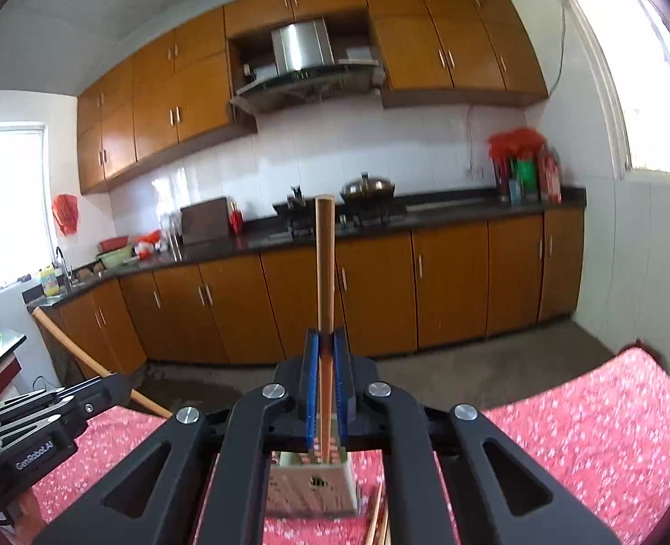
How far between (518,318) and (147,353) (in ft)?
8.422

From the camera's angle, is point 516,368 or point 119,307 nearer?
point 516,368

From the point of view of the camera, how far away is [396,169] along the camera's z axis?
68.71 inches

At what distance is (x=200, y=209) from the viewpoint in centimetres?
186.3

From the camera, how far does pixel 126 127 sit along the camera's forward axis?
1398 millimetres

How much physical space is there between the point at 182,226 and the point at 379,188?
1490mm

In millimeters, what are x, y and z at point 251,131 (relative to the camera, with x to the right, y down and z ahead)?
(-569, -965, 1681)

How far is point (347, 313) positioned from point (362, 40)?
6.119ft

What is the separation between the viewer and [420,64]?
47.24 inches

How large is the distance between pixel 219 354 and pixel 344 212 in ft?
3.844

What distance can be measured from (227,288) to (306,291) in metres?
0.444

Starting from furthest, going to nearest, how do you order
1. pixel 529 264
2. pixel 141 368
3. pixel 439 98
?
pixel 141 368, pixel 439 98, pixel 529 264

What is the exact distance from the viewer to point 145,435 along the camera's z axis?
0.359 metres

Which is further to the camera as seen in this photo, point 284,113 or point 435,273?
point 284,113

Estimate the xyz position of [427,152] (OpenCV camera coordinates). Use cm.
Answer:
(63.2, -80.6, 169.1)

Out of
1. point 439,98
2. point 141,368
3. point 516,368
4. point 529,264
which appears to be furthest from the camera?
point 141,368

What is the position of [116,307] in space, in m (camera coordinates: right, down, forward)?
(-1.511, 0.258, 1.487)

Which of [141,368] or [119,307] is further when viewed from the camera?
[141,368]

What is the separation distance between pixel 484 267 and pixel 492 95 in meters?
1.120

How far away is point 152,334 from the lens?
162.9 centimetres

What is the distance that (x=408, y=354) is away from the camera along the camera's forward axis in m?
1.550

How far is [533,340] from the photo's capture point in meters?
1.334

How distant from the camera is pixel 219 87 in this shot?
130.5 cm
